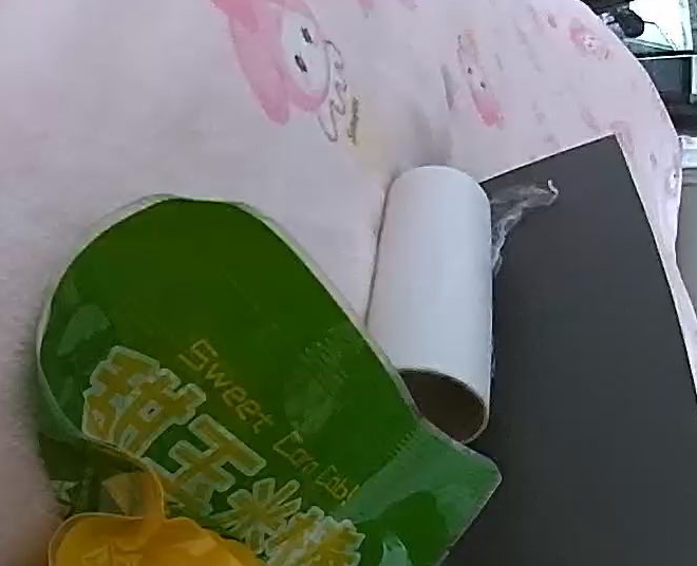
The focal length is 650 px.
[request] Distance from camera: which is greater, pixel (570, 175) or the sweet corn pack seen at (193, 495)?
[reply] Pixel (570, 175).
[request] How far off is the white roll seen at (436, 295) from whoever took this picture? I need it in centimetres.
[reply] 20.1 cm.
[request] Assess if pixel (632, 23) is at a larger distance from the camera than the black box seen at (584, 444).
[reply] Yes.
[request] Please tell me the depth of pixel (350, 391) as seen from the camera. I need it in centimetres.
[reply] 12.0 cm.
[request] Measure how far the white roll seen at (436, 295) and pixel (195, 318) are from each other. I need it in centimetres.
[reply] 10.9 cm.
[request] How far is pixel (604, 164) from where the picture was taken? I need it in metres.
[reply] 0.282 m.
